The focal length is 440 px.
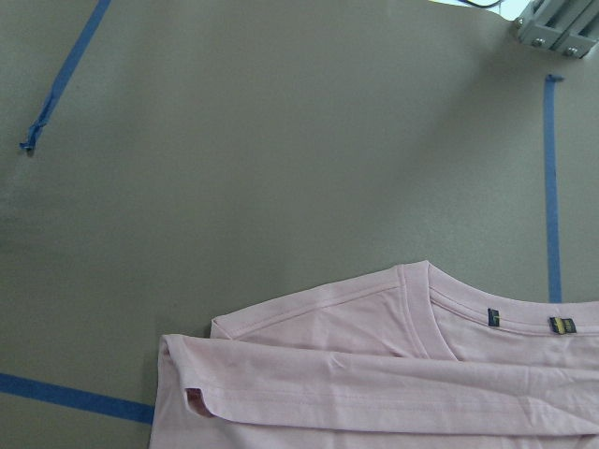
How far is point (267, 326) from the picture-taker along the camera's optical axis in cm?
28.2

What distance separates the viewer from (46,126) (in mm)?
317

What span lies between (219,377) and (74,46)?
283mm

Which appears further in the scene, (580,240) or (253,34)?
(253,34)

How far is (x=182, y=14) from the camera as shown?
14.71 inches

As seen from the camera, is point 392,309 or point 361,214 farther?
point 361,214

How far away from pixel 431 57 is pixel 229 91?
0.186 m

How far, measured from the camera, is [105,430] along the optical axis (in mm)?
250

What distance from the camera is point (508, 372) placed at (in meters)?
0.291

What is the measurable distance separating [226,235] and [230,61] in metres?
0.155

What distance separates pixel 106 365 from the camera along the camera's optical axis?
0.864 feet

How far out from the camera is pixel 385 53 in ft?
1.270

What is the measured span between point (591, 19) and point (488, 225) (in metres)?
0.217

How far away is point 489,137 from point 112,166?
301 millimetres

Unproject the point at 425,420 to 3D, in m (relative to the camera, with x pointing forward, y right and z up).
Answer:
(0.273, 0.079, -0.122)

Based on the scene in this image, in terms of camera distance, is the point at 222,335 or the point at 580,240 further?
the point at 580,240

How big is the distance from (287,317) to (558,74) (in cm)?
34.1

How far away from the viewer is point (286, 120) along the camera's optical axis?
347 mm

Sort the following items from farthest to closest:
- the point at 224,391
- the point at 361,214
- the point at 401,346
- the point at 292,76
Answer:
1. the point at 292,76
2. the point at 361,214
3. the point at 401,346
4. the point at 224,391

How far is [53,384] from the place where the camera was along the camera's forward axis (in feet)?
0.838

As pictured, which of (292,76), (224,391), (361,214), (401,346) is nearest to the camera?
(224,391)

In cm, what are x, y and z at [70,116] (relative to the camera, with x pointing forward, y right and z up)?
(32.3, -17.1, 8.2)

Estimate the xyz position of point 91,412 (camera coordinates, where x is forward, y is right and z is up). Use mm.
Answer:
(253, -122, -108)
